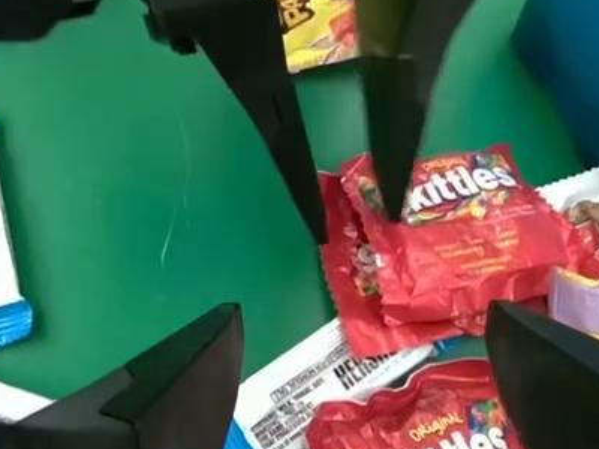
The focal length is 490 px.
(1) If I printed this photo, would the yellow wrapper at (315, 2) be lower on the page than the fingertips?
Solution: no
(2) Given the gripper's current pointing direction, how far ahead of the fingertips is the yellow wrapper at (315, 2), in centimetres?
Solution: approx. 14.5 centimetres
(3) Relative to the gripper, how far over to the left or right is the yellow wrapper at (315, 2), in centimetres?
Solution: left by 1.1 centimetres
